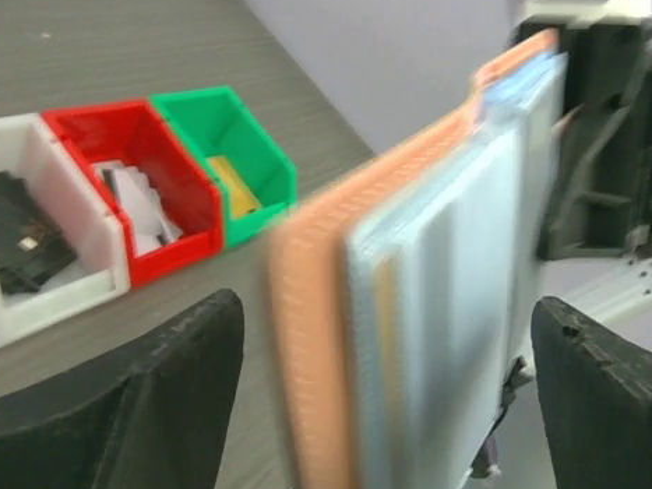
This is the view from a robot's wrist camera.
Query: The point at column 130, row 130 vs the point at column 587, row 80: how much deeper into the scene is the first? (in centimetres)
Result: About 45.3 cm.
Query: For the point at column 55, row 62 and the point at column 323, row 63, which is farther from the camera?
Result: That would be the point at column 323, row 63.
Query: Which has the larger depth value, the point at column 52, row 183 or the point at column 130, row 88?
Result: The point at column 130, row 88, it's more distant.
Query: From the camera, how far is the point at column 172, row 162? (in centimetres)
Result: I'd estimate 67.1 cm.
